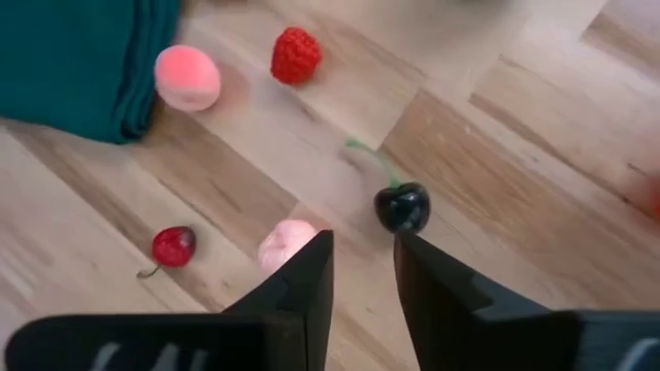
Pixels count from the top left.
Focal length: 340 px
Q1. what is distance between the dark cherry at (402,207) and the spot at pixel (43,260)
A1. 0.246 m.

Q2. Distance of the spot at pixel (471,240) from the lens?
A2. 0.159 m.

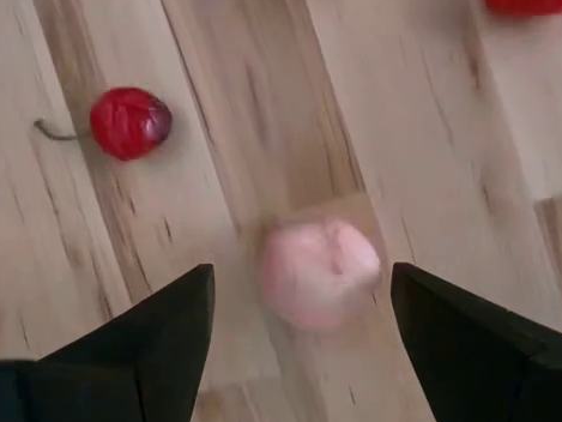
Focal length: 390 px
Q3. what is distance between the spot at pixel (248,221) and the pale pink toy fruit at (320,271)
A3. 0.036 m.

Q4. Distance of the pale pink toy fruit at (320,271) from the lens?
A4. 0.101 m.

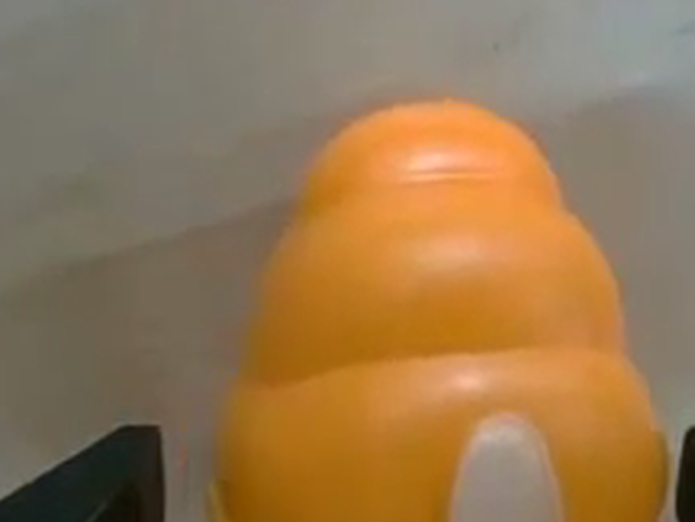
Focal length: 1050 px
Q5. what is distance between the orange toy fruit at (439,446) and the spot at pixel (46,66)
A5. 0.054 m.

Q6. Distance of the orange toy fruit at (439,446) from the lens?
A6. 0.086 m.

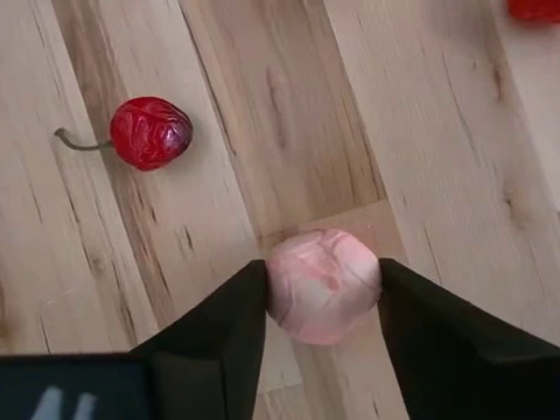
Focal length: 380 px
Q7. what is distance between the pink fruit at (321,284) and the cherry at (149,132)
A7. 0.066 m.

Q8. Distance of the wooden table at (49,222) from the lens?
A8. 0.140 m.

